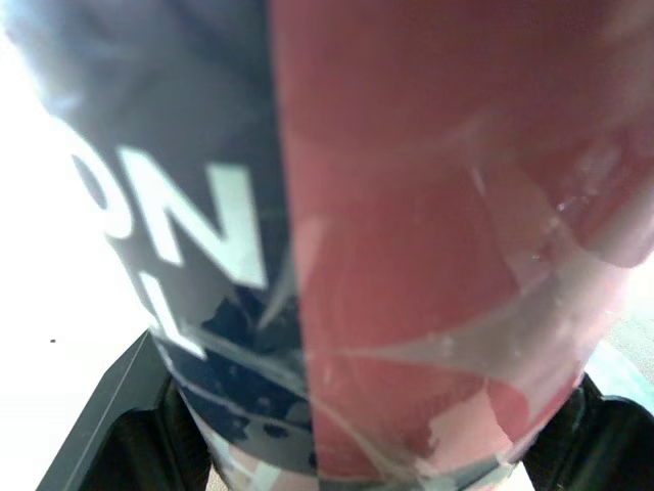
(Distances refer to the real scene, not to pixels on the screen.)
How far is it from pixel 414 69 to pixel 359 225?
0.048ft

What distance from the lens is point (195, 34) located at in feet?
0.108

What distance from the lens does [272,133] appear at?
0.036m

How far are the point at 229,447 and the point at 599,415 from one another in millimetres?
56

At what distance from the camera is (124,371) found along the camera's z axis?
0.065 m

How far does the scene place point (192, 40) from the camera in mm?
33

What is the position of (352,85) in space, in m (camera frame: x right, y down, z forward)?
(0.002, -0.014, 0.034)

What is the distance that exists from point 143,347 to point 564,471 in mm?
74

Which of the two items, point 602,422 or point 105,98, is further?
point 602,422

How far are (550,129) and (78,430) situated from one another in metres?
0.072

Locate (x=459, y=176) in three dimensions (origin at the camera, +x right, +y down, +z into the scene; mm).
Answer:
(12, -6, 38)

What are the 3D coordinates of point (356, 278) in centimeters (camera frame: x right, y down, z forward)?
(0.3, 0.3, 4.2)

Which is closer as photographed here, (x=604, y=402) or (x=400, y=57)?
(x=400, y=57)

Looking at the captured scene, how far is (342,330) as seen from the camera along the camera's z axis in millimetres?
45

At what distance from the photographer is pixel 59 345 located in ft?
0.412

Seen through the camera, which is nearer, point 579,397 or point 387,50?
point 387,50

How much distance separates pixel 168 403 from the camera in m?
0.062

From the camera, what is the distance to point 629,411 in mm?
59

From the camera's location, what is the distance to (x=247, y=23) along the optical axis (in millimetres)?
32

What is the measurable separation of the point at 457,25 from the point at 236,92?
0.019 m
